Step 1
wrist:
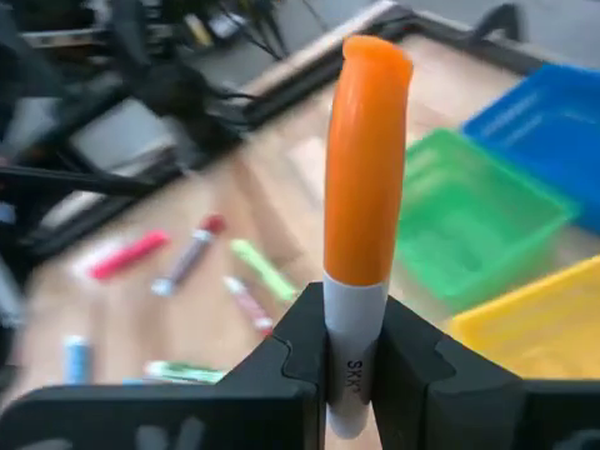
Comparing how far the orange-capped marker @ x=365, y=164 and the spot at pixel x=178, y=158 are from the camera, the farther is the spot at pixel x=178, y=158.
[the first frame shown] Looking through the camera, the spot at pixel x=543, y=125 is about 391 millimeters away.
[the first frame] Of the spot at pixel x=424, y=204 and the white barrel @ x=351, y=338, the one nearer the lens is the white barrel @ x=351, y=338.
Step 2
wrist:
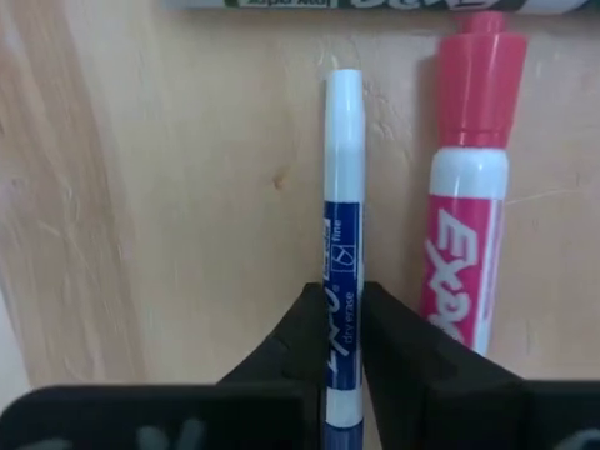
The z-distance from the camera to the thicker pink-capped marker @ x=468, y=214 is 86 millimeters.
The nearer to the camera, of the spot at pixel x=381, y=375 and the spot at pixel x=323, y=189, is the spot at pixel x=381, y=375.
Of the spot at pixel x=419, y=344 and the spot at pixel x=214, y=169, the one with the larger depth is the spot at pixel x=214, y=169.
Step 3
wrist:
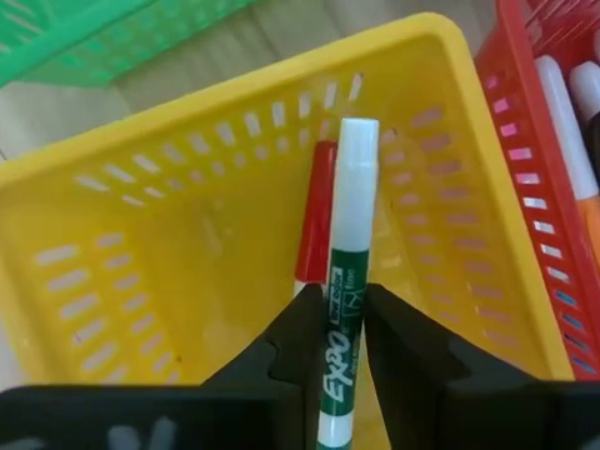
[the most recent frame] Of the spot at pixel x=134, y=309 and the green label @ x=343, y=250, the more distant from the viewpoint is the spot at pixel x=134, y=309.
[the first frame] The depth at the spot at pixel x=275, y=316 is 392 millimeters.
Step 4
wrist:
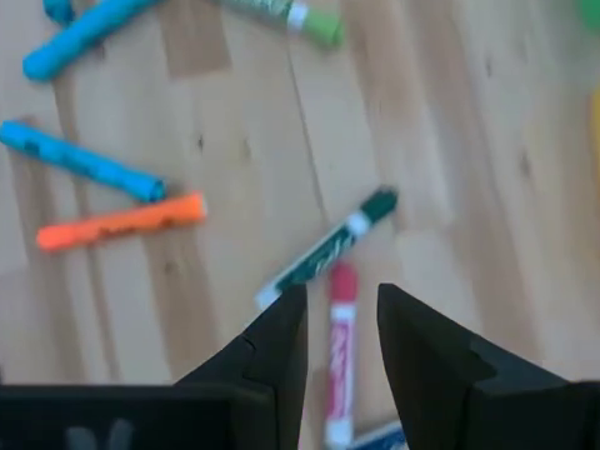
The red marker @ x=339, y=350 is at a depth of 268 millimeters.
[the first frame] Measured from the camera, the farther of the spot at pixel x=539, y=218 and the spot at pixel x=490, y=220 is the spot at pixel x=490, y=220.
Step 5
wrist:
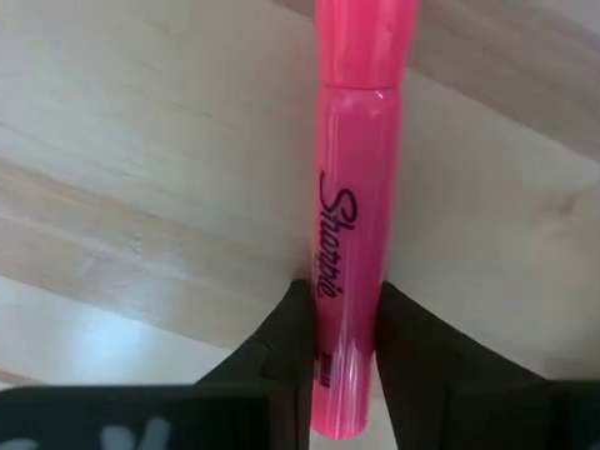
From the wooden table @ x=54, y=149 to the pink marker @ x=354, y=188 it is 67 millimeters.
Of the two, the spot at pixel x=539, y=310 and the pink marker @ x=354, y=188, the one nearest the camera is the pink marker @ x=354, y=188.
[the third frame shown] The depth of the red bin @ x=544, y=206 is 100 millimeters.
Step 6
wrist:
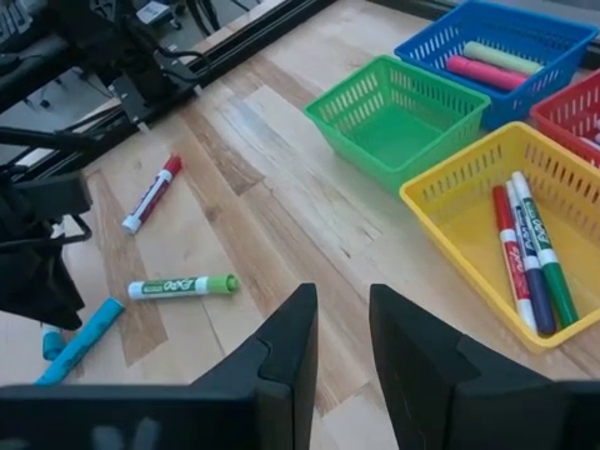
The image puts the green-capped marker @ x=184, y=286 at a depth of 391 millimeters.
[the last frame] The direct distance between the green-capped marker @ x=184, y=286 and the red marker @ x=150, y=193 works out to 174 millimeters.
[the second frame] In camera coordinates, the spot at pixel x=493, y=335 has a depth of 106 millimeters.
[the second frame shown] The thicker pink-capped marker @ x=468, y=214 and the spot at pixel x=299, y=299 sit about 43 millimeters from each other.
